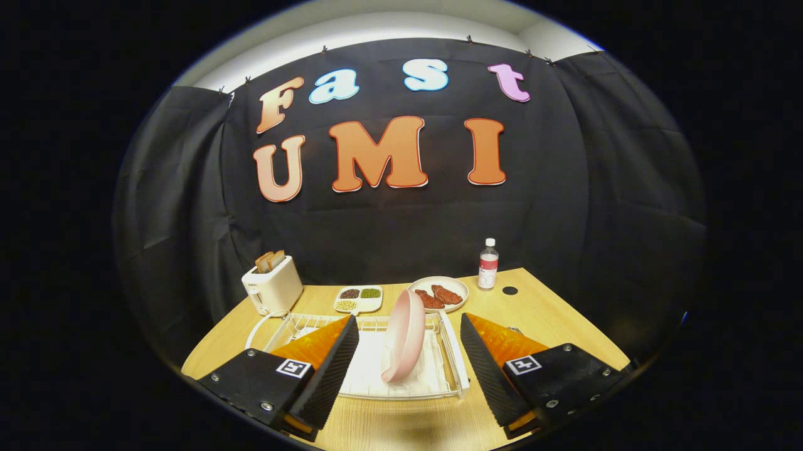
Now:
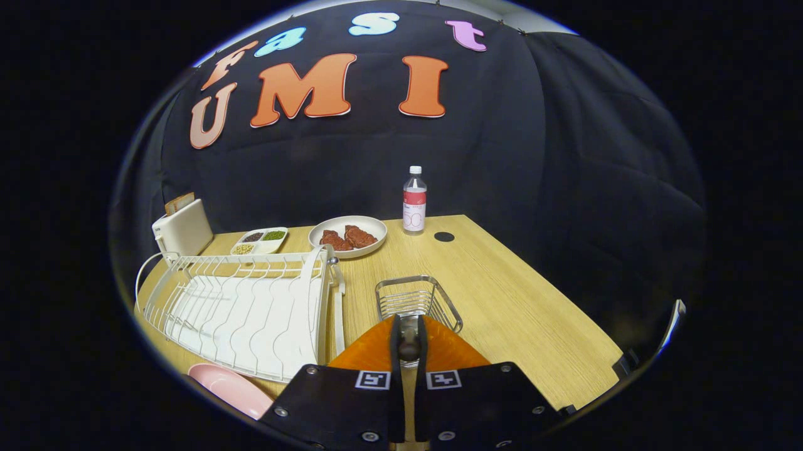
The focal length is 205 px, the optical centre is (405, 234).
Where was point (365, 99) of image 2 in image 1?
[438, 170]
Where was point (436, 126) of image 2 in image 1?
[499, 192]
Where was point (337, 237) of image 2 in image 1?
[428, 295]
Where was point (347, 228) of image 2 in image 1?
[434, 287]
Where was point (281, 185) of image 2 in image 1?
[368, 246]
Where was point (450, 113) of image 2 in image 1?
[509, 178]
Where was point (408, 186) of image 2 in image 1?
[483, 255]
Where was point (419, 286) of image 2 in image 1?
hidden
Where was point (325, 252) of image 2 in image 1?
[440, 316]
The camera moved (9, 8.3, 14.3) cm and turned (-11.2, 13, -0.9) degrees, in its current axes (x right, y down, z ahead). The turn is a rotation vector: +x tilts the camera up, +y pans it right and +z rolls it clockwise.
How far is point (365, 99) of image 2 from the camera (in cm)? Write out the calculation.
In image 1: (438, 170)
Lens distortion: too large to triangulate
Depth ≈ 47.9 cm
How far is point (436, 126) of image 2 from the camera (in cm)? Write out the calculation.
In image 1: (499, 192)
Lens distortion: too large to triangulate
Depth ≈ 56.4 cm
